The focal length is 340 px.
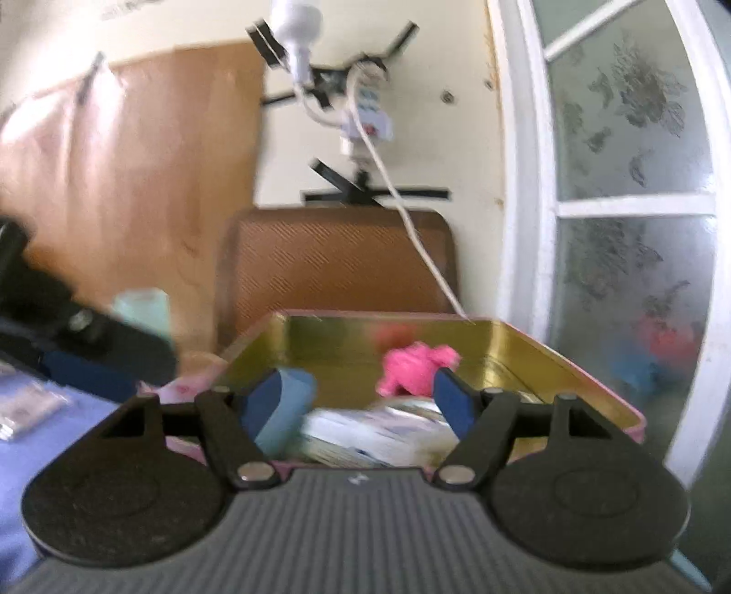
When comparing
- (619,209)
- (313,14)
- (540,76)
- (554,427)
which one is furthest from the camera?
(540,76)

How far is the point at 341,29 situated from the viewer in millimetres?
466

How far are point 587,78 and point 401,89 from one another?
30.6 centimetres

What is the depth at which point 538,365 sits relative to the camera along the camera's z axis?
32.0 centimetres

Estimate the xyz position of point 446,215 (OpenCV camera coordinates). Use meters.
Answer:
(0.146, -0.126, 0.529)

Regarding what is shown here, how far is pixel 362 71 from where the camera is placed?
0.41 m

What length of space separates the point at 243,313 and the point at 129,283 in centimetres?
23.6

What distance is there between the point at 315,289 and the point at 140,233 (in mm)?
325

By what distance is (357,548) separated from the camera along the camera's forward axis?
0.124 ft

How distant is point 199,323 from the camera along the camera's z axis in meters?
0.52

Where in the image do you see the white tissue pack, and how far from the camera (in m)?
(379, 432), 0.190 m

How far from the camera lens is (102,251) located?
487 millimetres

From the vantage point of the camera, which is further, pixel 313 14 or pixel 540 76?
pixel 540 76

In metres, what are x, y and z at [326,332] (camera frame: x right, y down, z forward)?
(-0.040, 0.052, 0.442)

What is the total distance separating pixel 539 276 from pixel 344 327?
324 mm

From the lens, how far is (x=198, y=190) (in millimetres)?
485

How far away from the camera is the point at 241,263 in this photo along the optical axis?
48.5 centimetres

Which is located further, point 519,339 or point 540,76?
point 540,76
